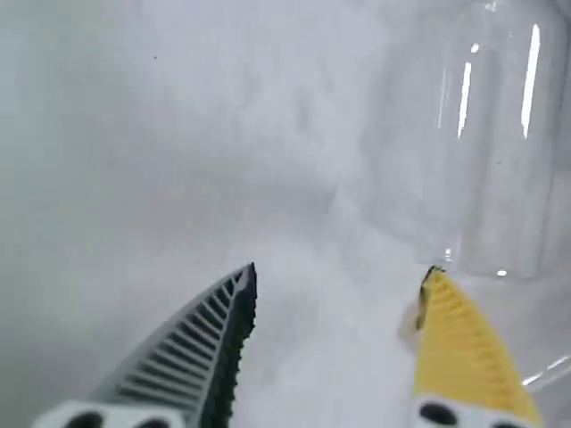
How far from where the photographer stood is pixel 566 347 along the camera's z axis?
16.4 cm

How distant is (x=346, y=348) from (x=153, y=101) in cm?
13.4

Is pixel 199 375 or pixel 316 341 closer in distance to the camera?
pixel 199 375

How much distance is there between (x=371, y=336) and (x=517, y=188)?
0.09 meters

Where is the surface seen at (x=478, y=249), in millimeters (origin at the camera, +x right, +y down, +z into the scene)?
(79, 14, 166)

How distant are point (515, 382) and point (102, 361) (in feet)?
0.52

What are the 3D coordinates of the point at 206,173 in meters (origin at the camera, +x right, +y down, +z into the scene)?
(-0.034, -0.018, 0.173)

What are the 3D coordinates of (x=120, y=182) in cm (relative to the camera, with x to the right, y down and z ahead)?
(-7.2, -1.4, 17.5)

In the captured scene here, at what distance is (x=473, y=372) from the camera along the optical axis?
8.7 cm

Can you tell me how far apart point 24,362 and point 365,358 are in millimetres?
148

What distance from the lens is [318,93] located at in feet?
0.56

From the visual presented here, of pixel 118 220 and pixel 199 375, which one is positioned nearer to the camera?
pixel 199 375

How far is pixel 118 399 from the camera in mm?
77

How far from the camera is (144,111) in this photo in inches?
6.84

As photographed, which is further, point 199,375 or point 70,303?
point 70,303

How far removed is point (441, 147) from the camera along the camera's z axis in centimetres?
16.7

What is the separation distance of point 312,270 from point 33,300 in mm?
123

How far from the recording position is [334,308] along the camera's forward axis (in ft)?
0.56

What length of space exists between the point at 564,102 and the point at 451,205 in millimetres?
61

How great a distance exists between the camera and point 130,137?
0.17 m

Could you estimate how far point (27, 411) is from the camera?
0.18 m
